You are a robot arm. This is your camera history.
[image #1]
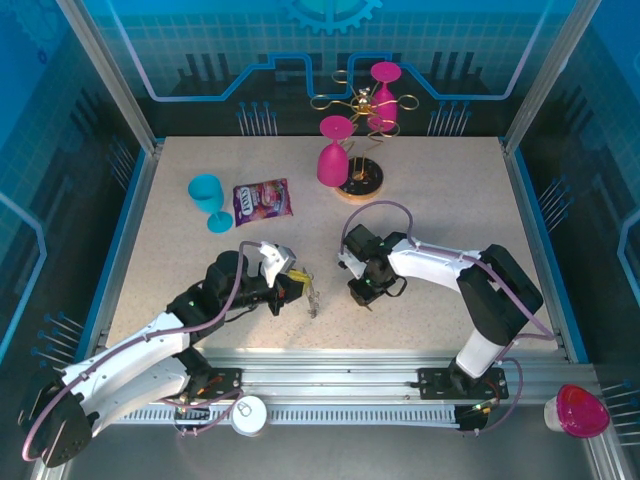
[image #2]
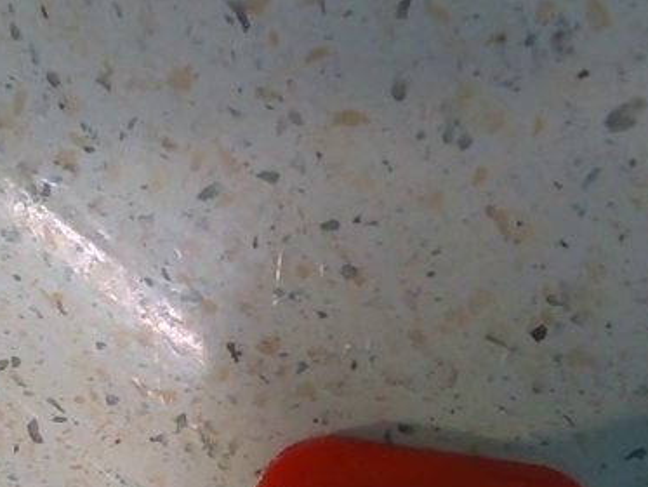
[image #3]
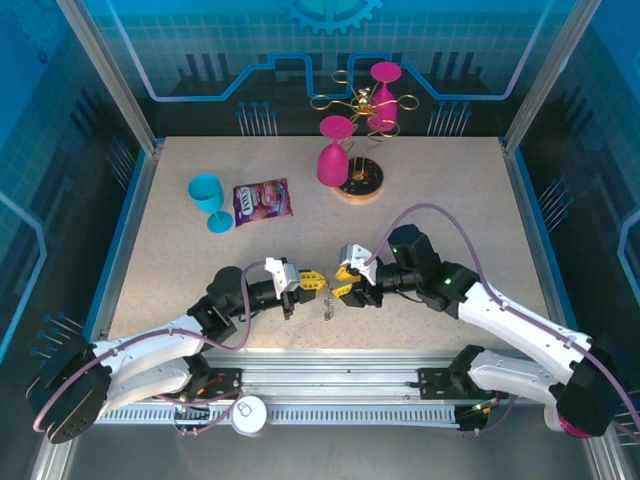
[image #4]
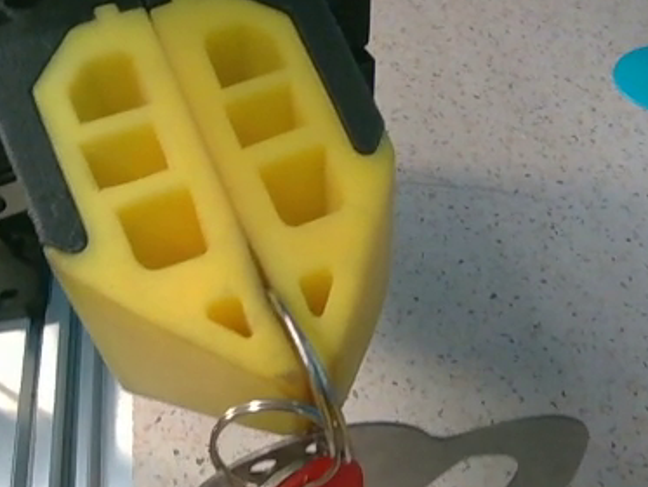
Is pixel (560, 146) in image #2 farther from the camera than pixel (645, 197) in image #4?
no
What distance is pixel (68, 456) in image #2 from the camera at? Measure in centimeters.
10.1 centimetres
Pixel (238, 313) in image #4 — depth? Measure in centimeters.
8.9 centimetres
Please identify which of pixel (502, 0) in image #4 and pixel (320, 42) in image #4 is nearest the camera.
pixel (320, 42) in image #4
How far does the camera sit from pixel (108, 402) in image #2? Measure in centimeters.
9.8 centimetres
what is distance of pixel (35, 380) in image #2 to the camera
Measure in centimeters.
9.9 centimetres
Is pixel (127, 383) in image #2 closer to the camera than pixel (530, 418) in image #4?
yes
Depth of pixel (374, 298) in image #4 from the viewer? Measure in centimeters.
9.7 centimetres
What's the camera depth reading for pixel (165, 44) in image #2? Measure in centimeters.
8.5 centimetres
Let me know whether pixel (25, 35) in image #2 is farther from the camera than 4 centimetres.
yes
